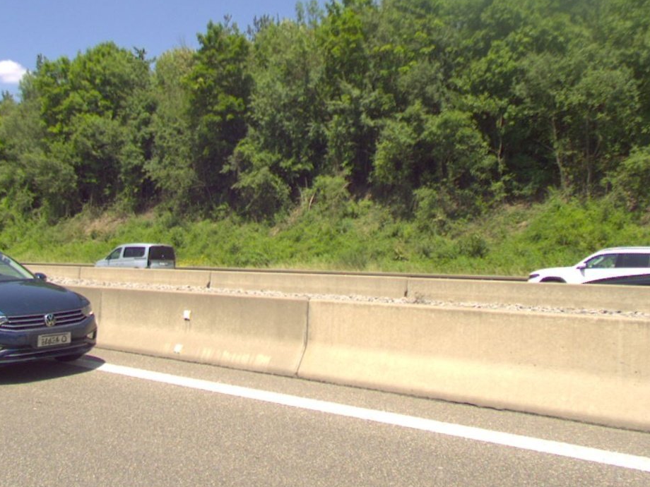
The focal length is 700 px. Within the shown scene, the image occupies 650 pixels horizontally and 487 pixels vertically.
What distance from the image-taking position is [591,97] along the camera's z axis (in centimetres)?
3383

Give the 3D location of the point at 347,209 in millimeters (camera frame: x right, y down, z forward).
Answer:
(1286, -2031, 43128)

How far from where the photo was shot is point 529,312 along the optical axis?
758cm

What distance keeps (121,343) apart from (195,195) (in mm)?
41712

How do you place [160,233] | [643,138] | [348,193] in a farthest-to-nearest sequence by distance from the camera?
[160,233], [348,193], [643,138]

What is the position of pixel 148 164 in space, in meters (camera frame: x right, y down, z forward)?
(-13.21, -5.75, 51.36)

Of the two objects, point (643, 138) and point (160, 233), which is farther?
point (160, 233)

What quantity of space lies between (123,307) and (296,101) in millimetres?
38261

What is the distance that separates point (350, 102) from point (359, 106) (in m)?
6.05

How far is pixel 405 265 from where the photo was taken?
3473 cm

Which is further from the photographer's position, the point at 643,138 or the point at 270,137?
the point at 270,137

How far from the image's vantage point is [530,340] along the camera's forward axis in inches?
249

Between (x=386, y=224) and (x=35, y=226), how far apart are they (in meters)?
34.7

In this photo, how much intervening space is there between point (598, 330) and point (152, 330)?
5232 mm

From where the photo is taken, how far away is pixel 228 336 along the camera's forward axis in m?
8.18

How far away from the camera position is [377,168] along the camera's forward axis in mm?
42027

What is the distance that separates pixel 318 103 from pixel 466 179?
11333 mm

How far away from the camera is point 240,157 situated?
4527cm

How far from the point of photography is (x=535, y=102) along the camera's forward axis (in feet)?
127

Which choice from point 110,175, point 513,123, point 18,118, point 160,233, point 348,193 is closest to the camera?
point 513,123

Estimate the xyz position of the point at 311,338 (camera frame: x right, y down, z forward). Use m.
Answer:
(-0.16, 0.98, 7.55)

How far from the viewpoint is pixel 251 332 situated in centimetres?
798

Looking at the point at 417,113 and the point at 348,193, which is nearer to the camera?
the point at 417,113
